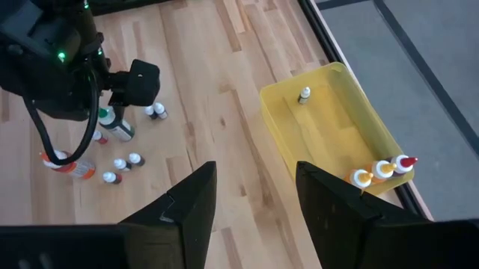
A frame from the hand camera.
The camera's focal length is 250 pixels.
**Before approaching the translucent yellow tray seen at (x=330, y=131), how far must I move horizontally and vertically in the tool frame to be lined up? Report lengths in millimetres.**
178 millimetres right, 119 millimetres down

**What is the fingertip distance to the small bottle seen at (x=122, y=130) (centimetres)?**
40.7 centimetres

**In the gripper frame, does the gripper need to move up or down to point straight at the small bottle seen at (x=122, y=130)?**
down

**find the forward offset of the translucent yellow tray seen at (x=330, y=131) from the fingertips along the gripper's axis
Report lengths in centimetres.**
37.5 centimetres

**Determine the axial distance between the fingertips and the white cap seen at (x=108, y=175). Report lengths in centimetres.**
27.5 centimetres

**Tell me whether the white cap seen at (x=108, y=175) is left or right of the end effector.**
left

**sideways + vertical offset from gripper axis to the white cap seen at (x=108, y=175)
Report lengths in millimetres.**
237 millimetres left, 165 millimetres down

